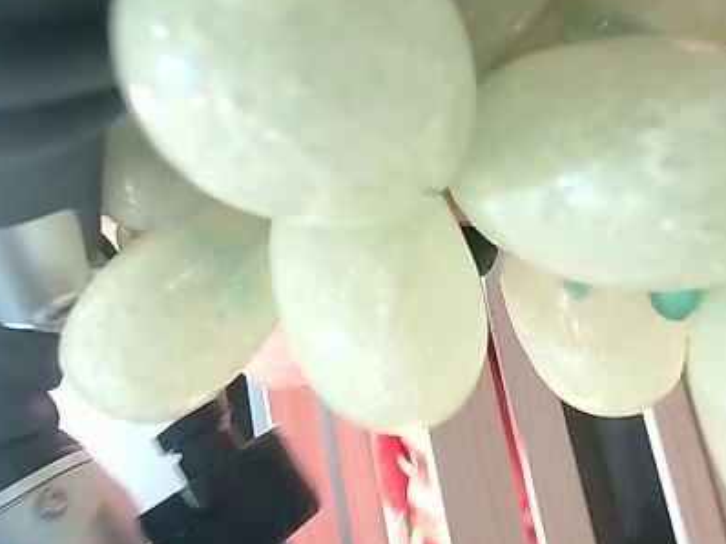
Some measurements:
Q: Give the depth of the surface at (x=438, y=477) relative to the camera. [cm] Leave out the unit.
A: 37.3
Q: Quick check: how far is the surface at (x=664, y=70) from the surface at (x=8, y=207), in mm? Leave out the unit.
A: 93
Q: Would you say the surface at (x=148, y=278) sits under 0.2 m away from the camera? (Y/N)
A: Y
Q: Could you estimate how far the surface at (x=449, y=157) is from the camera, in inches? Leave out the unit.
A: 2.5
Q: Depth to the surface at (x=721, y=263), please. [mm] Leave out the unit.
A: 60
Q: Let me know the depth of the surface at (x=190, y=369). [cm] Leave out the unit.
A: 8.3
